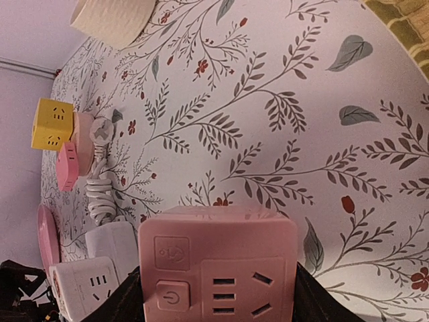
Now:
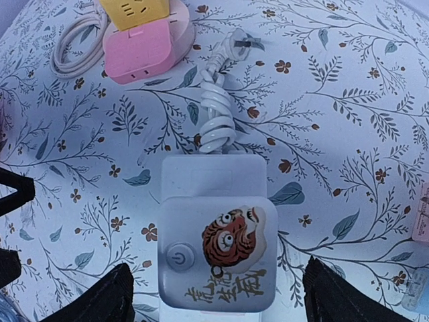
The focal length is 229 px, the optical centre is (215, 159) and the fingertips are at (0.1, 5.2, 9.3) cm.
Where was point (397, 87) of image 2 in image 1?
[234, 60]
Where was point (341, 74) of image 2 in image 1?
[168, 101]
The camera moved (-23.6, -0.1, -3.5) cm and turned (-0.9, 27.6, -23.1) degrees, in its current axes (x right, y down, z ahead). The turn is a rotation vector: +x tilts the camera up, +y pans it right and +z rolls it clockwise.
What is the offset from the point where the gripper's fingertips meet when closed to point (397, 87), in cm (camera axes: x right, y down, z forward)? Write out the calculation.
Match in image 1: (234, 60)
Lens distortion: too large to triangulate
Estimated depth ≈ 19.1 cm
Right of the camera ≈ 20.4 cm
Down from the camera ≈ -8.1 cm
Offset = (right, down, depth) − fingertips = (20.4, -8.1, 19.1) − (0.1, 5.2, 9.3) = (20.3, -13.3, 9.8) cm
Between the fingers? no
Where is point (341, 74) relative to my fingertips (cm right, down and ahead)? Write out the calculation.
Match in image 1: (168, 101)
Lens distortion: too large to triangulate
Estimated depth ≈ 20.0 cm
Right of the camera ≈ 12.9 cm
Down from the camera ≈ -8.7 cm
Offset = (right, down, depth) − fingertips = (12.9, -8.7, 20.0) − (0.1, 5.2, 9.3) = (12.8, -13.9, 10.7) cm
Between the fingers? no
